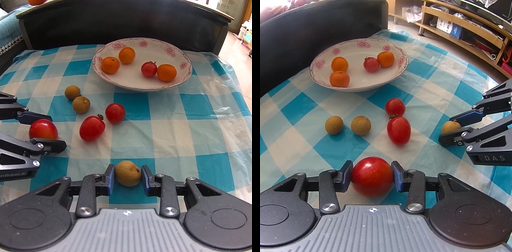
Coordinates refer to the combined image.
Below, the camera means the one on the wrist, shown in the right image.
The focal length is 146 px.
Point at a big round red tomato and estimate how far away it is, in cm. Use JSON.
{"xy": [372, 176], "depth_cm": 11.9}
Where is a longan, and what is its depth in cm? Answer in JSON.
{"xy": [451, 127], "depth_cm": 16.8}
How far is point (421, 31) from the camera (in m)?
1.02
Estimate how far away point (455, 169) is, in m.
0.16
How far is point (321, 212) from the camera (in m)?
0.06
